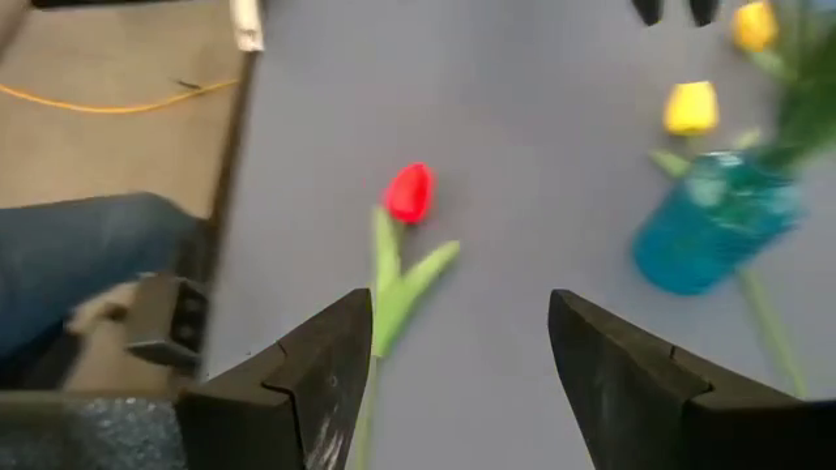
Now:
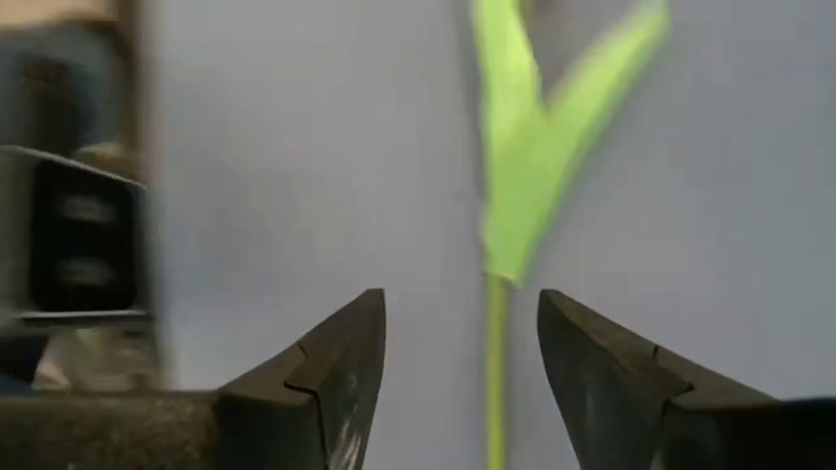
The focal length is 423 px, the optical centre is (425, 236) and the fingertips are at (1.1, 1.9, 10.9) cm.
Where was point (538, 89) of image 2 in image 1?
[399, 270]
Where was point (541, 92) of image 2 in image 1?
[400, 272]
